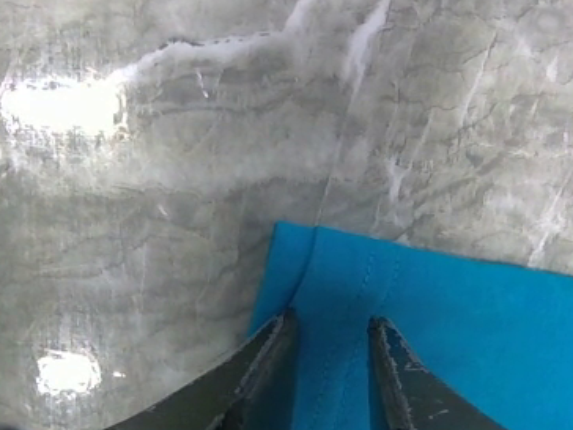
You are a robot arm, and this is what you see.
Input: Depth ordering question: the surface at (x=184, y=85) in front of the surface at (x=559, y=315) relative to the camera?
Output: Yes.
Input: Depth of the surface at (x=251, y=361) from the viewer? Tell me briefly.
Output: The camera is 109 mm from the surface at (x=251, y=361).
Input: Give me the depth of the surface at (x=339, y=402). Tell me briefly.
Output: I'd say 160 mm.
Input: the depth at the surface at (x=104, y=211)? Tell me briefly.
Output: The camera is 143 mm from the surface at (x=104, y=211).
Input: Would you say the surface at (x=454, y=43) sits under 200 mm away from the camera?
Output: Yes.
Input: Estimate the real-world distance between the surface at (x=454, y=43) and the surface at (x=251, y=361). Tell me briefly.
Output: Just about 91 mm.
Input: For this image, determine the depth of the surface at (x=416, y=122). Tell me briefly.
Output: The depth is 150 mm.
